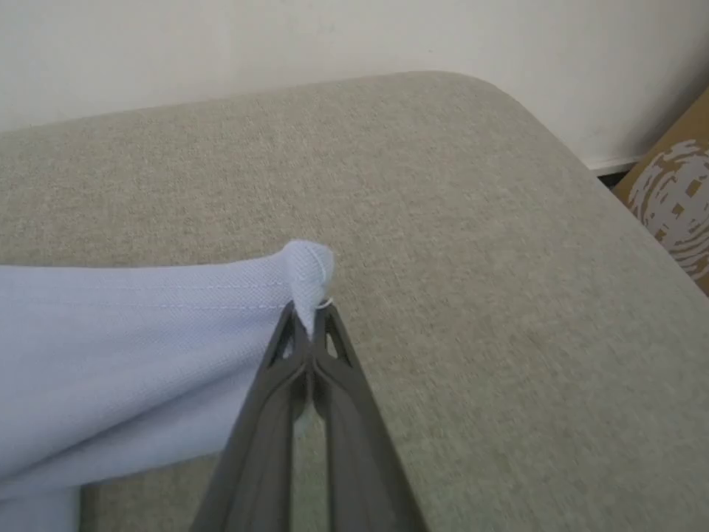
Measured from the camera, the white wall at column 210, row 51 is 334 mm away.
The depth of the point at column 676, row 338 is 197 mm.
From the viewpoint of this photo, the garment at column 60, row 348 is 133 mm away.
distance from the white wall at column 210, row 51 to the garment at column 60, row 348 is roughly 314 mm
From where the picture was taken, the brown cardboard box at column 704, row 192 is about 603 mm away.
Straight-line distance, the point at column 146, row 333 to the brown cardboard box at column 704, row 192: 789 mm.
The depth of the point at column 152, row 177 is 204 mm.
